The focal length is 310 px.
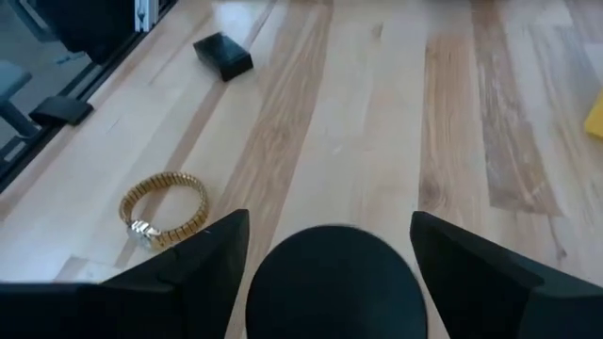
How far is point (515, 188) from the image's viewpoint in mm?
196

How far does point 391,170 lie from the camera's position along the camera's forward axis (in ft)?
0.71

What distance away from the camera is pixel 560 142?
21.2cm

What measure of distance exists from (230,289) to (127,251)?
0.15 metres

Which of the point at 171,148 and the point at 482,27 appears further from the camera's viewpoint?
the point at 482,27

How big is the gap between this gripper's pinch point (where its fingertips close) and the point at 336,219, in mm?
91

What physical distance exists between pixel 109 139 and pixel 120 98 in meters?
0.06

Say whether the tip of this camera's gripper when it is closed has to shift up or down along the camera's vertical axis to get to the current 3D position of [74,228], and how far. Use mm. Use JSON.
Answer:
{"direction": "down", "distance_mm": 22}

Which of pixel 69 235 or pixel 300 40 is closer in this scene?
pixel 69 235

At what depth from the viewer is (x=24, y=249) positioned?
213 mm

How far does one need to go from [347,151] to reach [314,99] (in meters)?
0.06

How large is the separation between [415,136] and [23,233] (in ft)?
0.98

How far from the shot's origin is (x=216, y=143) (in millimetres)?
250

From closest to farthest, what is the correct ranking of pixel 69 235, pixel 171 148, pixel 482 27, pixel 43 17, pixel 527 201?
pixel 527 201, pixel 69 235, pixel 171 148, pixel 482 27, pixel 43 17

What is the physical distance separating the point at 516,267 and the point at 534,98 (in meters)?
0.23

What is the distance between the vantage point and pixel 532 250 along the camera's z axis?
0.17m

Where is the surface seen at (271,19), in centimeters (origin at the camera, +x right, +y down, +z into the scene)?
(-3.6, -17.7, 35.4)

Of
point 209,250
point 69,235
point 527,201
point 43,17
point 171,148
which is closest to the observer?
point 209,250

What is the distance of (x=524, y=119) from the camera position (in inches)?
8.98

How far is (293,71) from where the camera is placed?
11.53 inches

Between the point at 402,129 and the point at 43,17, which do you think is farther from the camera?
the point at 43,17

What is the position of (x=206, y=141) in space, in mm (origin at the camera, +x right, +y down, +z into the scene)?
(-79, -25, 252)

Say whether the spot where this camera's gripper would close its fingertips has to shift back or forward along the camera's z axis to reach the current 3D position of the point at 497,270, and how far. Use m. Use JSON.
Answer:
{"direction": "back", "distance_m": 0.044}

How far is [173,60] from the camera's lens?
0.33 meters

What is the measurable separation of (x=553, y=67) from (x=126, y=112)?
14.95 inches

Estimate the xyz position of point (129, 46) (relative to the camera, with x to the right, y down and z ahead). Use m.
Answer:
(-0.202, -0.146, 0.354)

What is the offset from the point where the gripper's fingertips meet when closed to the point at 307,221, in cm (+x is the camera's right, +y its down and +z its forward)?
(-0.7, 1.4, 9.1)
